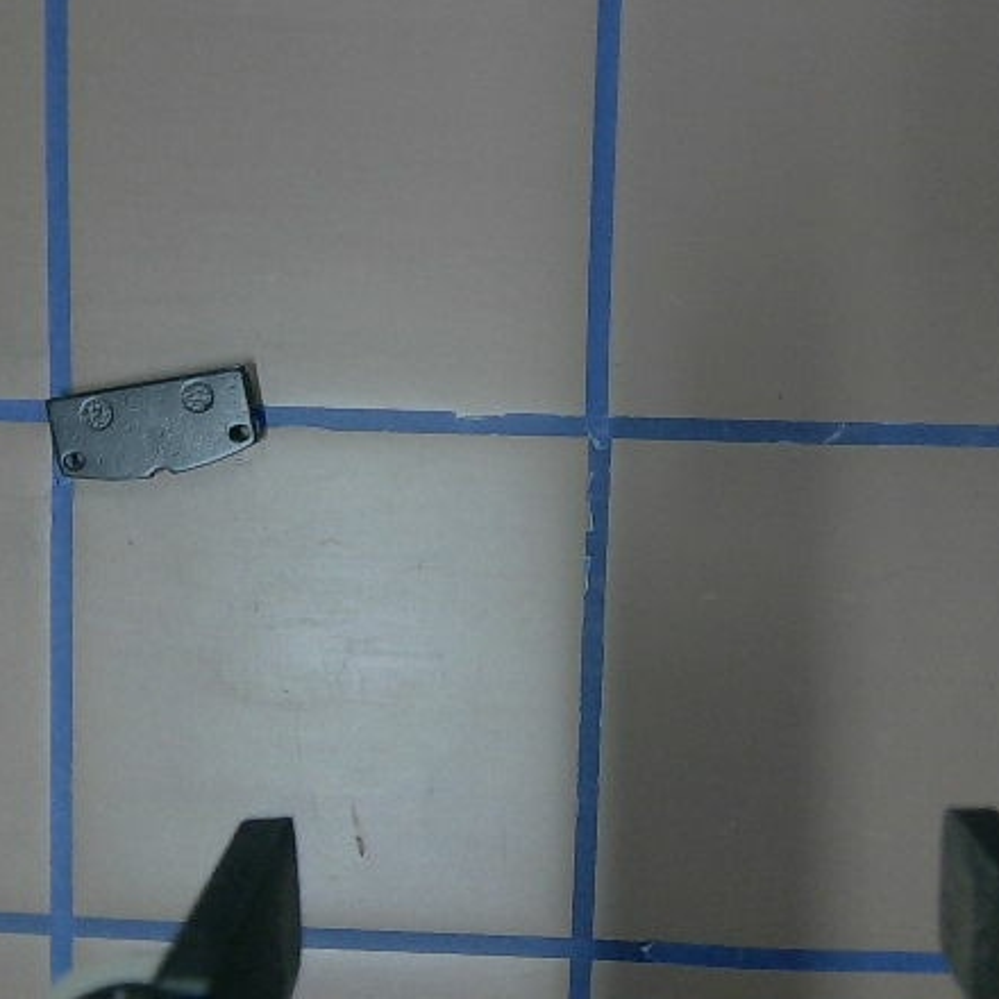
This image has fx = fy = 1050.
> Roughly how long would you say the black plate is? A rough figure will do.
9 cm
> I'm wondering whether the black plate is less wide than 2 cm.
no
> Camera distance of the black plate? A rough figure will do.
46 cm
